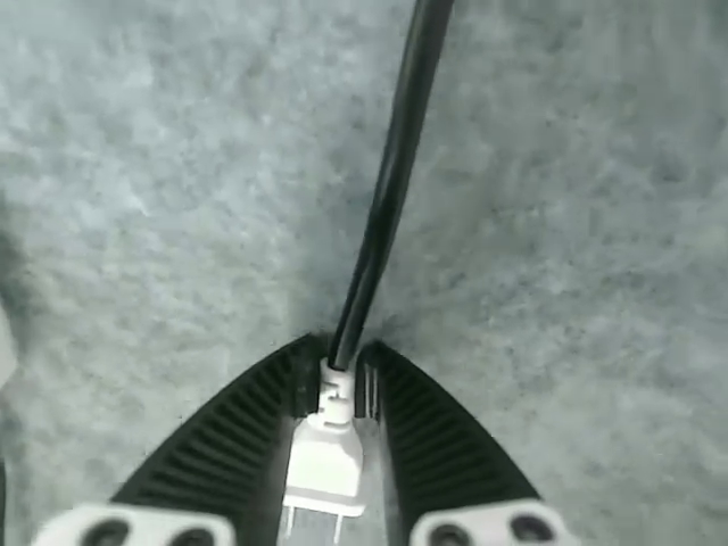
How far away does the spot at (34, 91) sit from the point where this was shot?
Estimated at 4.0 inches.
Guess how far the spot at (66, 129) is from the lens.
It's 4.2 inches away.
How far off is the spot at (695, 455) from whoever took this picture?
5.9 inches.
Let me know the depth of the spot at (512, 292).
4.8 inches.
